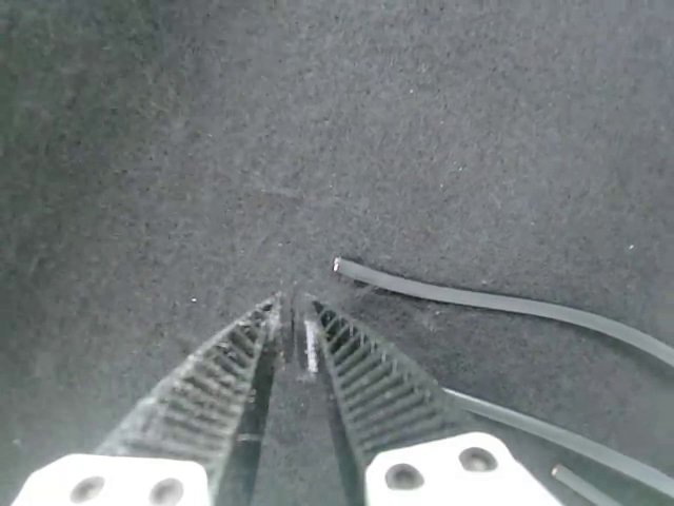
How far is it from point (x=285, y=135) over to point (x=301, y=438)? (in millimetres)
95 millimetres
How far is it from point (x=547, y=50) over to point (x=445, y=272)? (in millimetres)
74 millimetres
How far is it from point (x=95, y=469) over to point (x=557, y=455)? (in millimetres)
141 millimetres
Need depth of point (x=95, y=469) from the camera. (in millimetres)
73 millimetres
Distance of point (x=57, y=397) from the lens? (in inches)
5.9 inches
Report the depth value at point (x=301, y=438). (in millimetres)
152 millimetres
